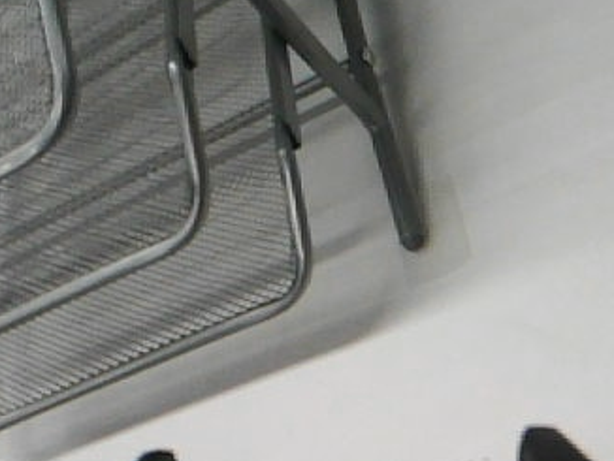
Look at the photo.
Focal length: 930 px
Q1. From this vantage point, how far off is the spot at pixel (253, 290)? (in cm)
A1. Around 38.8cm.

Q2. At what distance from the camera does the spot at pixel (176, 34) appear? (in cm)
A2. 30.7cm, roughly.

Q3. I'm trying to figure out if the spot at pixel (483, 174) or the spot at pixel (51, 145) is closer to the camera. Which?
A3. That's the spot at pixel (51, 145).

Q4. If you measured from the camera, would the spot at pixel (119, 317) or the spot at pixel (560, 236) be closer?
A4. The spot at pixel (560, 236) is in front.

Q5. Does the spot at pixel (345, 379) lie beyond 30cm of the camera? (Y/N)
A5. Y

